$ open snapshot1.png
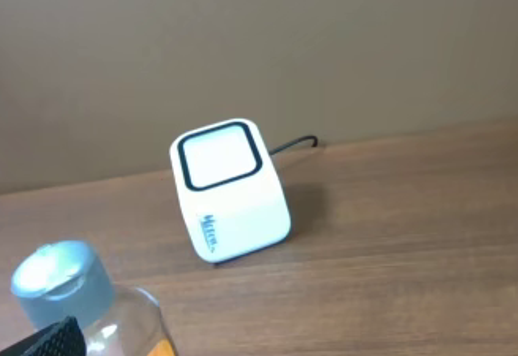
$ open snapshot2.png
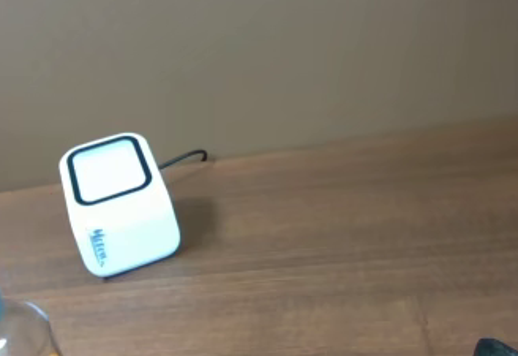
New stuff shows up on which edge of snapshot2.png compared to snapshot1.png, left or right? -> Right
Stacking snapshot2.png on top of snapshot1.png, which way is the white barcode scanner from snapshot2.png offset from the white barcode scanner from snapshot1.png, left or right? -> Left
